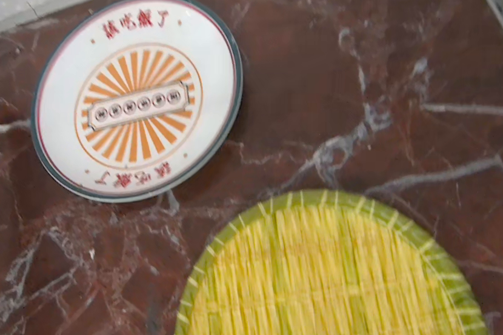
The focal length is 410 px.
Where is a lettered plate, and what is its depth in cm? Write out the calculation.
Location: (139, 92)
Edges: (56, 180), (218, 18)
Apparent size = √((218 − 56)² + (180 − 18)²) = 229 px
True size ≈ 18.1 cm
Depth = focal length × true size / apparent size = 410 × 18.1 / 229 = 32.4 cm
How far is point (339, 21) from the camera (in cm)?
33.9
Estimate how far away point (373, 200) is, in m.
0.287
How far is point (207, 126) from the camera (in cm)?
32.3
